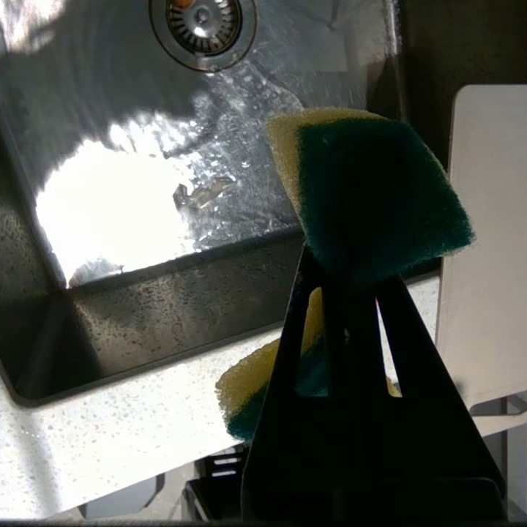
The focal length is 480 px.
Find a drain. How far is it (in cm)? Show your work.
Pixel: (205, 28)
Edges: (156, 35), (254, 35)
Size in pixels = 254 - 156 = 98 px
True size ~ 10.9 cm
Distance = focal length * true size / size in pixels = 480 * 10.9 / 98 = 53.4 cm
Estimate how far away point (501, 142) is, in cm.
42.7
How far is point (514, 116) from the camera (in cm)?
42.2
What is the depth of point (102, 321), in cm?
48.1
